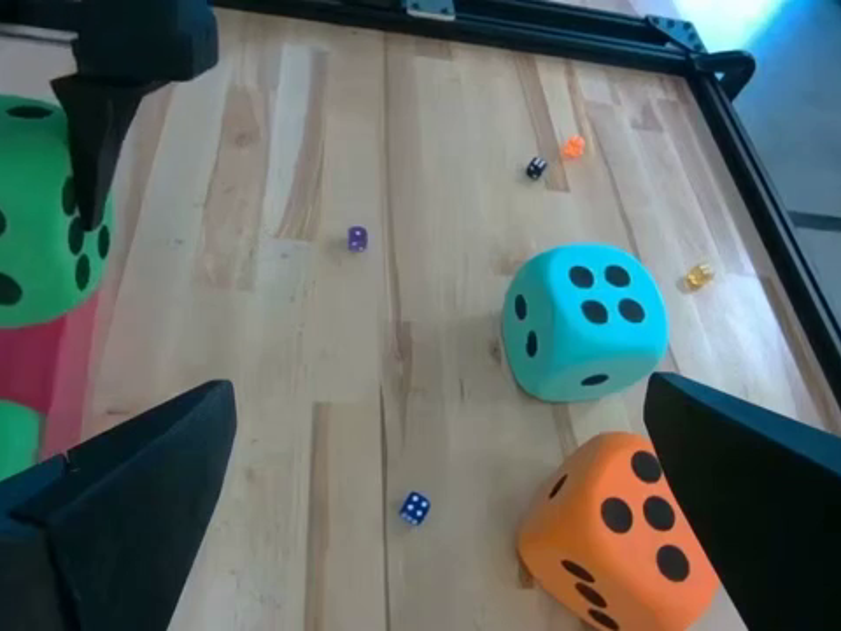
With image rows numbered from the top starting at zero, is the row number of the orange die at x=610, y=553 smaller than that of the teal die at x=584, y=304?
A: no B: yes
Answer:
A
If a curtain were drawn across the photo starting from the right edge, would the teal die at x=584, y=304 be hidden before the centre is?
A: no B: yes
Answer:
B
Would shoving the orange die at x=610, y=553 rightward bring it closer to the middle of the picture?
A: yes B: no
Answer:
B
Gust hitting the orange die at x=610, y=553 on its outward-facing side: would it move left or right in the photo?
A: right B: left
Answer:
B
If a printed copy of the photo were rotated by 180 degrees twice, where would the teal die at x=584, y=304 be, right or left?
A: right B: left
Answer:
A
